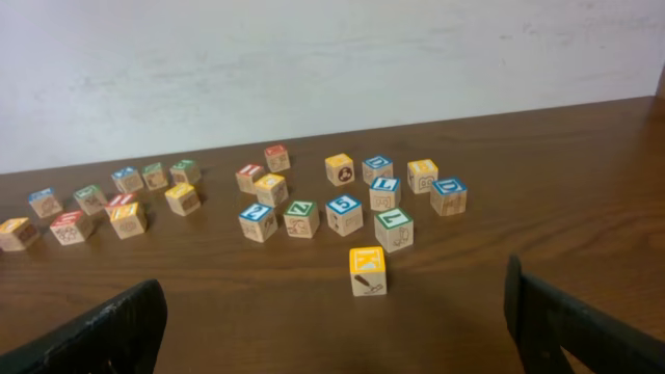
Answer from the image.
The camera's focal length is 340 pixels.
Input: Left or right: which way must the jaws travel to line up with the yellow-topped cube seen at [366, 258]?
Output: right
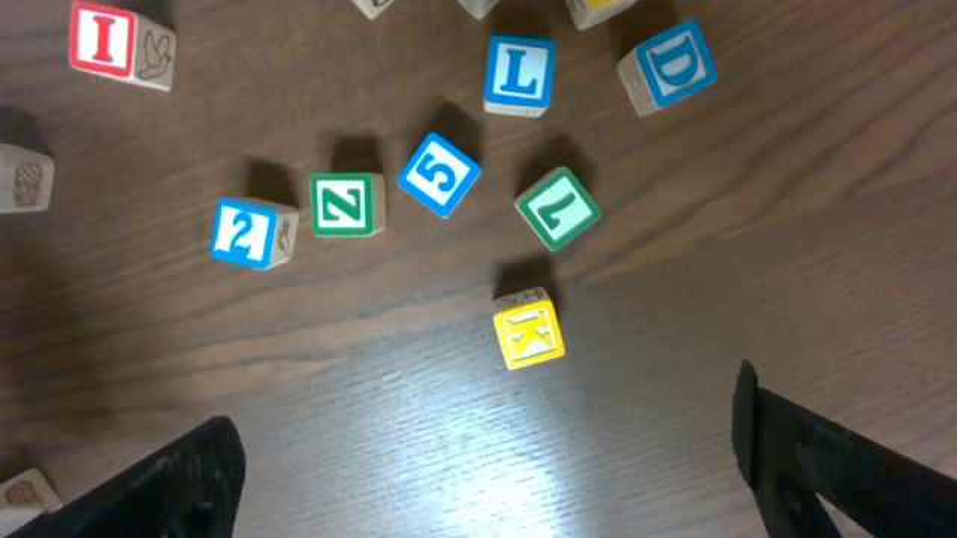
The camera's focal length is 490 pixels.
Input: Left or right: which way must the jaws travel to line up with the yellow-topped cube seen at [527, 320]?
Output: right
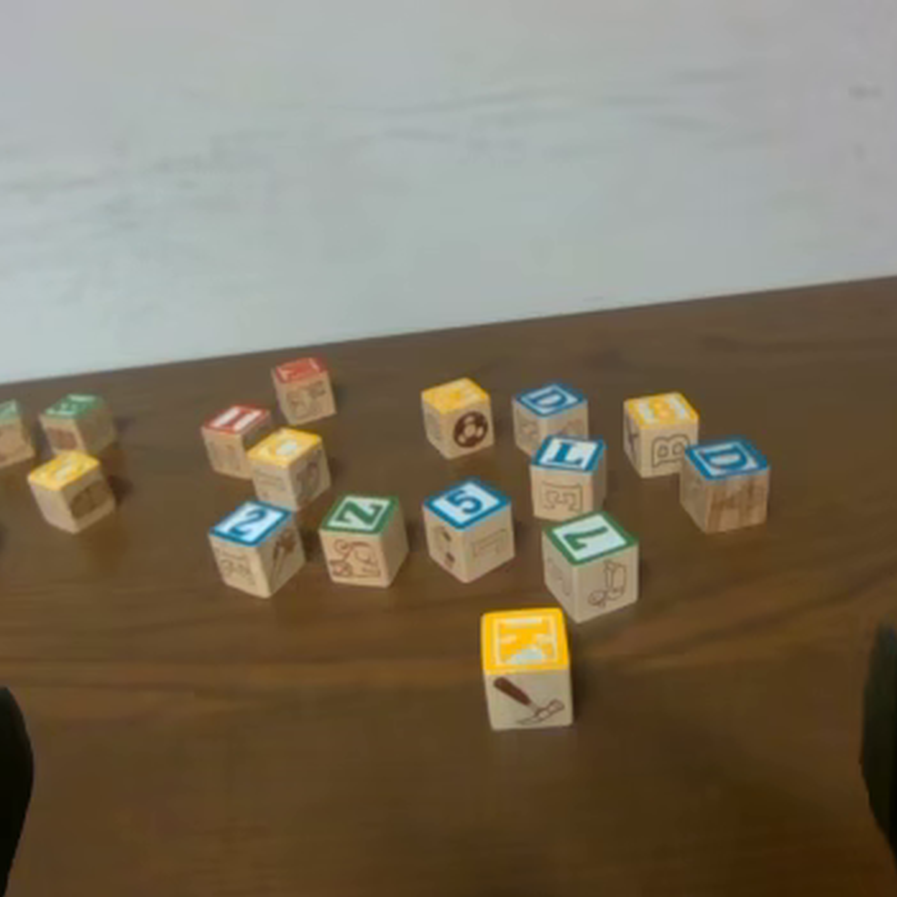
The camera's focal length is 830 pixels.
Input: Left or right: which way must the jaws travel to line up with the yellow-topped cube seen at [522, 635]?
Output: right
